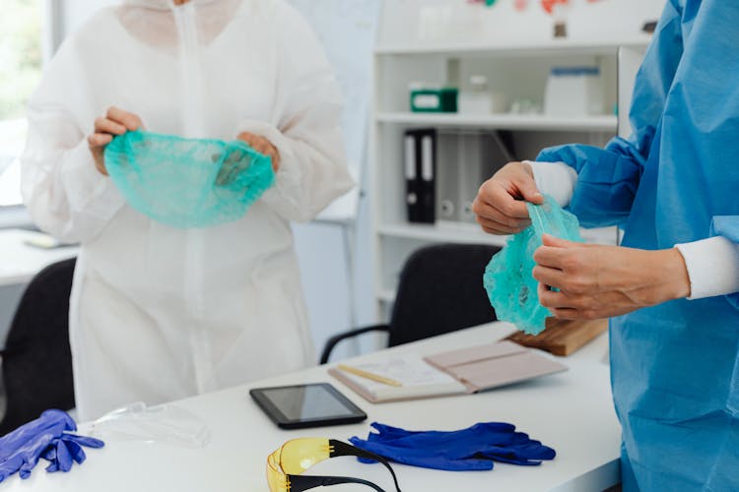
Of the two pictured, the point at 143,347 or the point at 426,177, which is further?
the point at 426,177

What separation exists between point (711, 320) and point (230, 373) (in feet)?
3.75

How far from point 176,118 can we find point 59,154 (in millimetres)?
266

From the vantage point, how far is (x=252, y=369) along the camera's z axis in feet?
6.63

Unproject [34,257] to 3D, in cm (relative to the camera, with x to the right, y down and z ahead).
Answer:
(-117, 4, 330)

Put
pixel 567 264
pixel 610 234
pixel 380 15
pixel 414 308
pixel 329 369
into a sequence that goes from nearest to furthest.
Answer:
1. pixel 567 264
2. pixel 329 369
3. pixel 414 308
4. pixel 610 234
5. pixel 380 15

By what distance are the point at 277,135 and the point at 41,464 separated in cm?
85

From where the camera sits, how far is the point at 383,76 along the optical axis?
3562 mm

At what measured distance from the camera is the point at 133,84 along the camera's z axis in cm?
195

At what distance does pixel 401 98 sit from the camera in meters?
3.62

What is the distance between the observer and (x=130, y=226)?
6.44 ft

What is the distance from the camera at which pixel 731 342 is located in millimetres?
1113

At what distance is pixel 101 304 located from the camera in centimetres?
196

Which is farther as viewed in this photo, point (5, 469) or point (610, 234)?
point (610, 234)

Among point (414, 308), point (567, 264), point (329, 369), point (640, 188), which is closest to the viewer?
point (567, 264)

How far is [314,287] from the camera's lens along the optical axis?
4.33 meters

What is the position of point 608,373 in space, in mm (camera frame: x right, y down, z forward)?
(446, 238, 1769)

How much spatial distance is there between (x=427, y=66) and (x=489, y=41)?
18.1 inches

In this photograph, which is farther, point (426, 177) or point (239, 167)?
point (426, 177)

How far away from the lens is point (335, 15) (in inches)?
155

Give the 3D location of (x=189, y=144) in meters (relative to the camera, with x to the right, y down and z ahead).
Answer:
(-0.35, -0.20, 1.84)

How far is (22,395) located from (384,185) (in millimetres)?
1649

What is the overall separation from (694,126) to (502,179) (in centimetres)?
27
